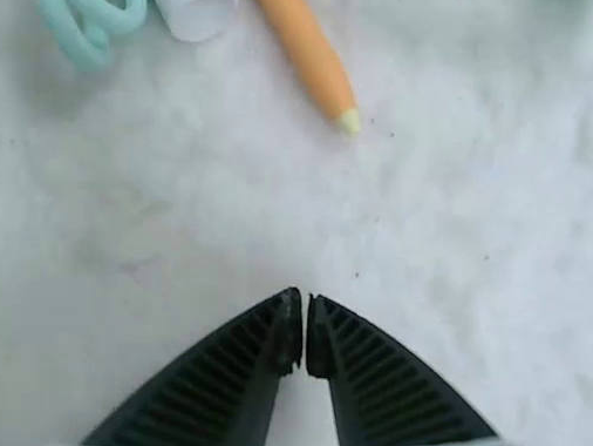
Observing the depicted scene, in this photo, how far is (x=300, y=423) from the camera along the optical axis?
131mm

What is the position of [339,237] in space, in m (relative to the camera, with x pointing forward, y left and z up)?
(0.135, -0.011, -0.004)

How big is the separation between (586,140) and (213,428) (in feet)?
0.372

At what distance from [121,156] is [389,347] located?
0.280 ft

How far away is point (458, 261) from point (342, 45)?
2.54 inches

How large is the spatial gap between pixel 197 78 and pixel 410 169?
2.42 inches

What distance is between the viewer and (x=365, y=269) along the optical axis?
0.437 ft

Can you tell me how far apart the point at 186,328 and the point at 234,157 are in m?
0.045

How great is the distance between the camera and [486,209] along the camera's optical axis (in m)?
0.132

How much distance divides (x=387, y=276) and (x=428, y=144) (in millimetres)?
36

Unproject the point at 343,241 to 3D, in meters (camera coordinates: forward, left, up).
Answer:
(0.134, -0.012, -0.005)

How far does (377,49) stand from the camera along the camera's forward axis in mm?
140

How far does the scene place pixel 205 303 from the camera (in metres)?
0.135

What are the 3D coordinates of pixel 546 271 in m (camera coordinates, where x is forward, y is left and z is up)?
(0.129, -0.063, -0.012)

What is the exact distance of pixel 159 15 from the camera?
145mm

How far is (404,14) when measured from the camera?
141 mm

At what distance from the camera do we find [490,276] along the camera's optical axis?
13.0cm

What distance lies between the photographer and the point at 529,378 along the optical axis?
126mm
